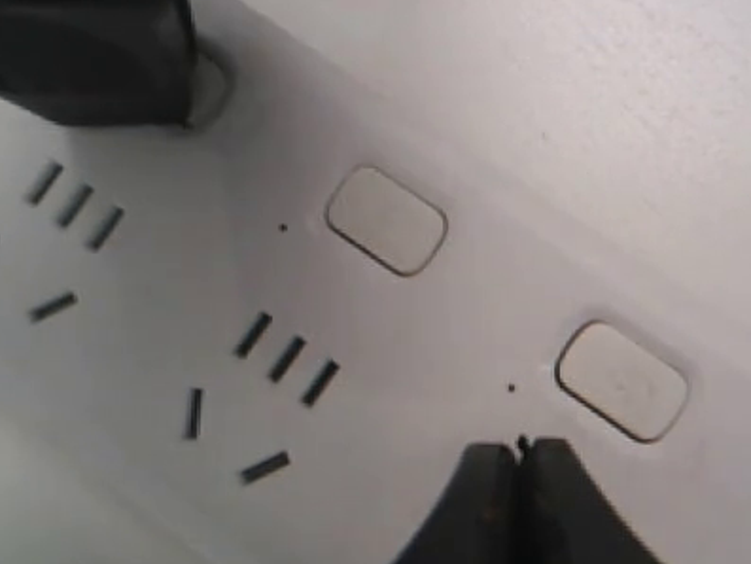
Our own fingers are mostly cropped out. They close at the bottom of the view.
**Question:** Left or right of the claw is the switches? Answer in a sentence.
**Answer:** Measured against the claw, the switches lie right.

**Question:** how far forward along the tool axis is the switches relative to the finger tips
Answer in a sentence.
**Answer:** The approach depth from the fingertips to the switches is about 3.4 cm.

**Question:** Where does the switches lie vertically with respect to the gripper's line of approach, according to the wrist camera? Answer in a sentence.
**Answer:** Aligning the fingers with the switches, as seen in the wrist camera, takes a vertical move of 0.8 cm up.

